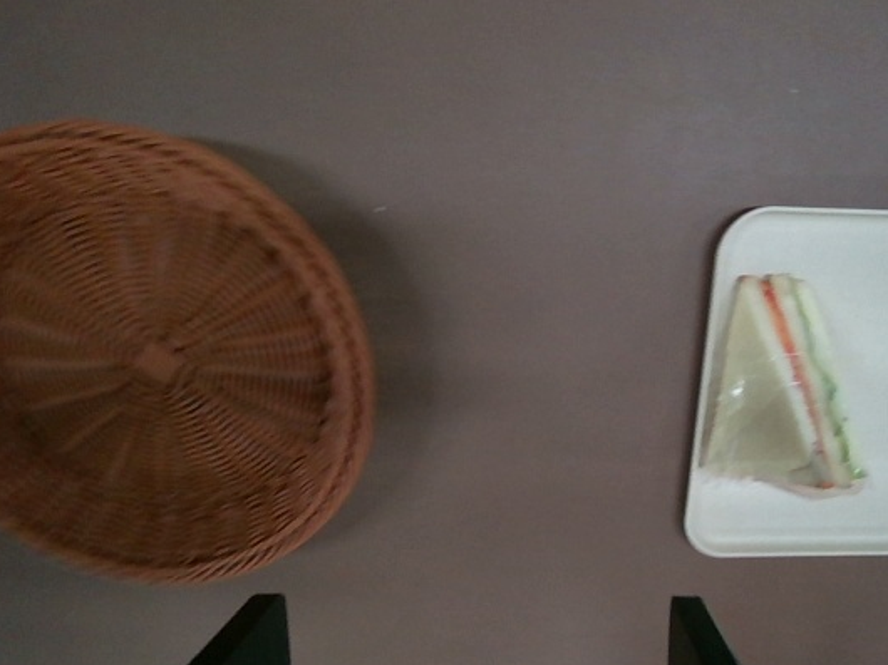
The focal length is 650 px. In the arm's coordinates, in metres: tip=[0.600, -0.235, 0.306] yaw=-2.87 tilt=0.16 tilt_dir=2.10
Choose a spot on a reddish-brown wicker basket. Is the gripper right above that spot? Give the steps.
Reddish-brown wicker basket: at (158, 355)
Spot straight below the gripper: (494, 336)
Error right in the picture ≈ -0.223 m
Error up in the picture ≈ -0.004 m
Picture right, in the arm's axes = (cos(yaw), sin(yaw)) = (cos(-2.87), sin(-2.87)) = (-0.963, -0.268)
Picture up, in the arm's axes = (-sin(yaw), cos(yaw)) = (0.268, -0.963)
Move = error right · picture right + error up · picture up = -0.223 · (-0.963, -0.268) + (-0.004) · (0.268, -0.963) = (0.214, 0.064) m
New position = tip + move = (0.600, -0.235) + (0.214, 0.064) = (0.814, -0.171) m
Length of the move = √(0.214² + 0.064²) = 0.223 m
Lined up (within 0.02 m)? 0.223 ≥ 0.02, so no
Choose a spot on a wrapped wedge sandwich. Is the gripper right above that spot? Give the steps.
Wrapped wedge sandwich: at (783, 386)
Spot straight below the gripper: (494, 336)
Error right in the picture ≈ 0.182 m
Error up in the picture ≈ -0.021 m
Picture right, in the arm's axes = (cos(yaw), sin(yaw)) = (cos(-2.87), sin(-2.87)) = (-0.963, -0.268)
Picture up, in the arm's axes = (-sin(yaw), cos(yaw)) = (0.268, -0.963)
Move = error right · picture right + error up · picture up = 0.182 · (-0.963, -0.268) + (-0.021) · (0.268, -0.963) = (-0.181, -0.029) m
New position = tip + move = (0.600, -0.235) + (-0.181, -0.029) = (0.419, -0.264) m
Length of the move = √((-0.181)² + (-0.029)²) = 0.183 m
Lined up (within 0.02 m)? 0.183 ≥ 0.02, so no
